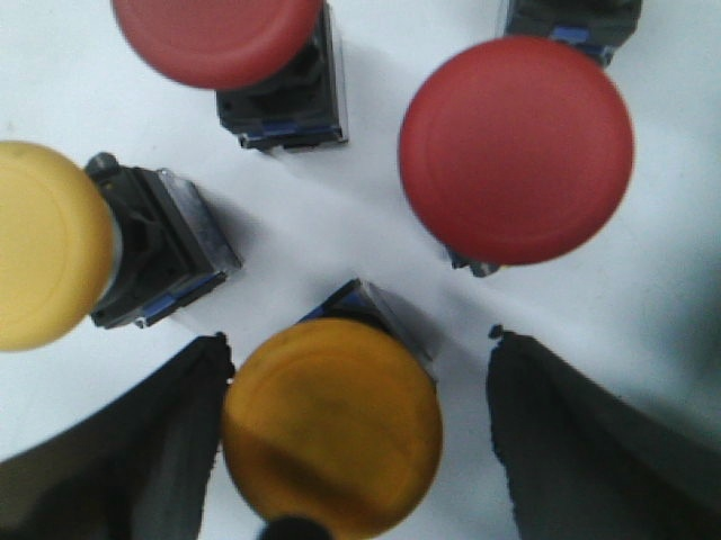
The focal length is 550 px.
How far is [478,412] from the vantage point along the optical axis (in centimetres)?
16.4

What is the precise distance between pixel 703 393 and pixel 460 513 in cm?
7.8

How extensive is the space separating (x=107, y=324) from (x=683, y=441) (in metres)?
0.12

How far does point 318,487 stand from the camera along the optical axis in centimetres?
9.2

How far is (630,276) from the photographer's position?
16.1cm

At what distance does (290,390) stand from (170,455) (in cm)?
2.1

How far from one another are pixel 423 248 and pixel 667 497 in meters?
0.11

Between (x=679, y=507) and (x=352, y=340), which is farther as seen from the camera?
(x=352, y=340)

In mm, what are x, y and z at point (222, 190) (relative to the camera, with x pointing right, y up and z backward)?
(-43, 17, -173)

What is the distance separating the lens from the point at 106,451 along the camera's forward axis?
72mm

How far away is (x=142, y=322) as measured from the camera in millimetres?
156

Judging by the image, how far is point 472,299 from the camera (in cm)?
16.5

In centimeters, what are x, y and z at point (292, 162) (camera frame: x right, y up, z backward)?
(-2.1, 2.6, -17.1)

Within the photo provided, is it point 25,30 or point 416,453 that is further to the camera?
point 25,30

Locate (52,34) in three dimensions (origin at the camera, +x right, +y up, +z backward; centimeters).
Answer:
(-9.9, 6.8, -17.8)

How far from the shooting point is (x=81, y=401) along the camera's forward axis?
0.579 ft

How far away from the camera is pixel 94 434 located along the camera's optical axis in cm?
7.6

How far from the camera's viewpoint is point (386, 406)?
3.61 inches

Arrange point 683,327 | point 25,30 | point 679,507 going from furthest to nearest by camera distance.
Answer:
point 25,30 → point 683,327 → point 679,507

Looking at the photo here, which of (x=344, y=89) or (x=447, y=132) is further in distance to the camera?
(x=344, y=89)

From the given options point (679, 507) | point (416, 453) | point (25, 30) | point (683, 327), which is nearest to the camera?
point (679, 507)

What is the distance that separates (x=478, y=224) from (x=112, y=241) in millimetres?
66

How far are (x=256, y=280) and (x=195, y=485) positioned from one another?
0.257 ft
